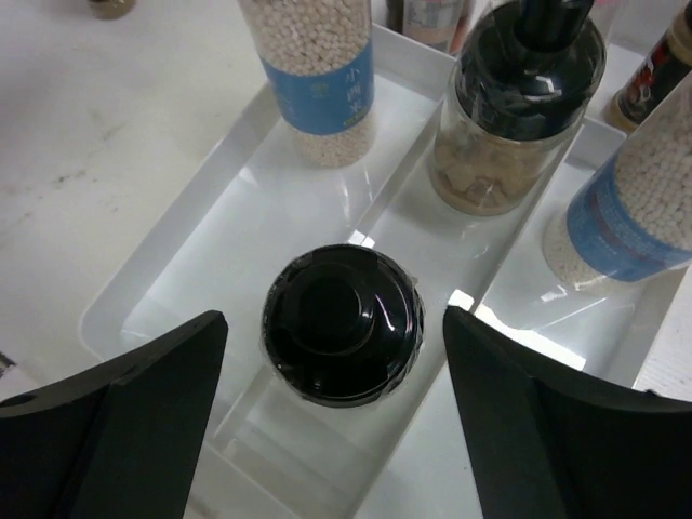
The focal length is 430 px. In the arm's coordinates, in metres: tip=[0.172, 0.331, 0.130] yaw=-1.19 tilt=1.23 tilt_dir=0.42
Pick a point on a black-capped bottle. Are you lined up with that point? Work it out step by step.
Black-capped bottle: at (341, 324)
Spot straight below the gripper: (333, 318)
Error right in the picture ≈ 0.008 m
Error up in the picture ≈ -0.011 m
Picture right, in the arm's axes = (cos(yaw), sin(yaw)) = (cos(-1.19), sin(-1.19)) = (0.372, -0.928)
Picture up, in the arm's axes = (-sin(yaw), cos(yaw)) = (0.928, 0.372)
Move = error right * picture right + error up * picture up = 0.008 * (0.372, -0.928) + (-0.011) * (0.928, 0.372) = (-0.007, -0.012) m
Goal = tip + move = (0.172, 0.331) + (-0.007, -0.012) = (0.165, 0.319) m
Distance to move = sqrt((-0.007)^2 + (-0.012)^2) = 0.014 m
Lined up (within 0.02 m)? 0.014 < 0.02, so yes
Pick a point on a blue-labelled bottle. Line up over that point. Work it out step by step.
Blue-labelled bottle: at (319, 76)
Spot straight below the gripper: (333, 318)
Error right in the picture ≈ -0.008 m
Error up in the picture ≈ 0.121 m
Picture right, in the arm's axes = (cos(yaw), sin(yaw)) = (cos(-1.19), sin(-1.19)) = (0.372, -0.928)
Picture up, in the arm's axes = (-sin(yaw), cos(yaw)) = (0.928, 0.372)
Move = error right * picture right + error up * picture up = -0.008 * (0.372, -0.928) + 0.121 * (0.928, 0.372) = (0.109, 0.052) m
Goal = tip + move = (0.172, 0.331) + (0.109, 0.052) = (0.281, 0.383) m
Distance to move = sqrt(0.109^2 + 0.052^2) = 0.121 m
Lined up before the move (within 0.02 m)? 0.121 >= 0.02, so no
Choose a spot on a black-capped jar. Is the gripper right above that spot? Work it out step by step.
Black-capped jar: at (519, 103)
Spot straight below the gripper: (333, 318)
Error right in the picture ≈ 0.076 m
Error up in the picture ≈ 0.084 m
Picture right, in the arm's axes = (cos(yaw), sin(yaw)) = (cos(-1.19), sin(-1.19)) = (0.372, -0.928)
Picture up, in the arm's axes = (-sin(yaw), cos(yaw)) = (0.928, 0.372)
Move = error right * picture right + error up * picture up = 0.076 * (0.372, -0.928) + 0.084 * (0.928, 0.372) = (0.106, -0.039) m
Goal = tip + move = (0.172, 0.331) + (0.106, -0.039) = (0.278, 0.292) m
Distance to move = sqrt(0.106^2 + (-0.039)^2) = 0.113 m
Lined up (within 0.02 m)? 0.113 >= 0.02, so no
